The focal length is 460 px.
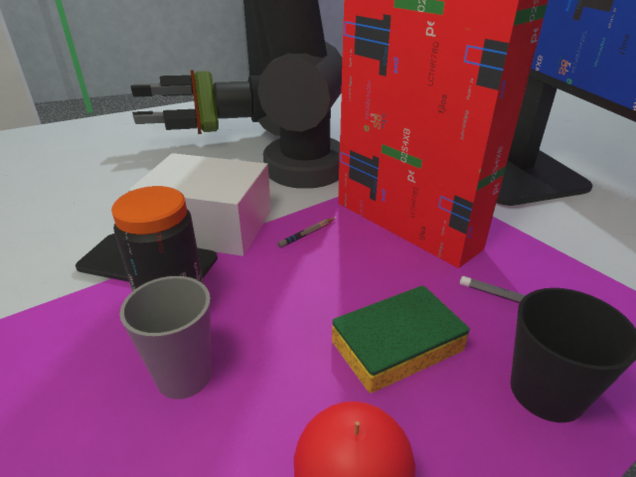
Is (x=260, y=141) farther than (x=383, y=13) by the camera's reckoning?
Yes

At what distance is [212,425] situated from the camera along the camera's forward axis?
37.1 centimetres

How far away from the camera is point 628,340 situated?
1.146ft

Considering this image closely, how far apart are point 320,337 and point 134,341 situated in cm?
17.5

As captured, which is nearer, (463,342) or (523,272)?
(463,342)

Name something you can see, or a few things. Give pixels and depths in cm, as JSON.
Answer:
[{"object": "jar", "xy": [155, 235], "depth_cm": 38.4}, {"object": "sponge", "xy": [397, 337], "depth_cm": 41.0}, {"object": "cup", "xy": [574, 339], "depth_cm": 39.5}]

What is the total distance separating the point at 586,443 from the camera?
35.9cm

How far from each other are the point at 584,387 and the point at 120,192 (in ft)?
2.065

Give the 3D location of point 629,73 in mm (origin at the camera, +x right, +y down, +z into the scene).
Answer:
(350, -186, 517)

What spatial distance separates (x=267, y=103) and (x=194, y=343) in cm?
39.5

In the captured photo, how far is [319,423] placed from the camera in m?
0.298

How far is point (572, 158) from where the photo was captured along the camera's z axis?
0.787m

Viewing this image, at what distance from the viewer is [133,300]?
371 millimetres

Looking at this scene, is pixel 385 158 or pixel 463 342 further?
pixel 385 158

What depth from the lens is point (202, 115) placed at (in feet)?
2.516

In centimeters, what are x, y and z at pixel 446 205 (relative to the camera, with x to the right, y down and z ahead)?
(14.3, -3.7, 51.4)

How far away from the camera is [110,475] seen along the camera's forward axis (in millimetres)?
338

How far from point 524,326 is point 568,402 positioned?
0.068 meters
